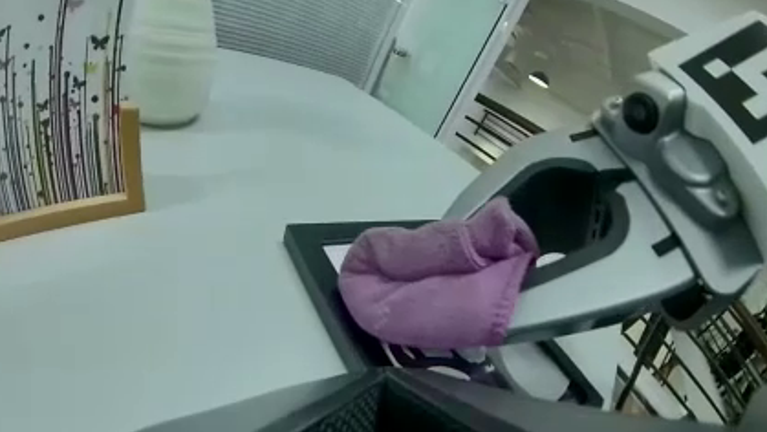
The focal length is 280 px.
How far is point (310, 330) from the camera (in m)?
0.12
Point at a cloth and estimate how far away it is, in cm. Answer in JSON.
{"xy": [442, 284], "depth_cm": 10.1}
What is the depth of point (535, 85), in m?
3.90
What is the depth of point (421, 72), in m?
2.00
